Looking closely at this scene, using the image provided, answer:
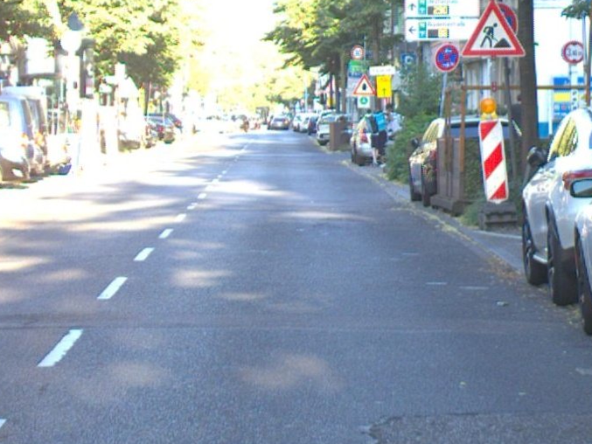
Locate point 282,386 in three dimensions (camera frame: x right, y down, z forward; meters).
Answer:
(-0.07, 0.92, 16.87)

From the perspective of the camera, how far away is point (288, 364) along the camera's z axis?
60.7ft

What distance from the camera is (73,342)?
65.0 ft

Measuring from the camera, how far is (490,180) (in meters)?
43.4

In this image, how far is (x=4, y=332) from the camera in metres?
21.0

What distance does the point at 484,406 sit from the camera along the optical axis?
1593 centimetres

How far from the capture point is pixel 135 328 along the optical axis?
21.0 meters

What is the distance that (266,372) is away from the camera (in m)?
17.7

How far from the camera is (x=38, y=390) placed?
16.6m

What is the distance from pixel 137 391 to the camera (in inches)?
656

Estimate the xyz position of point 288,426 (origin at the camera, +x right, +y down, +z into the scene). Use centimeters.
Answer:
(-4, 100, 1477)
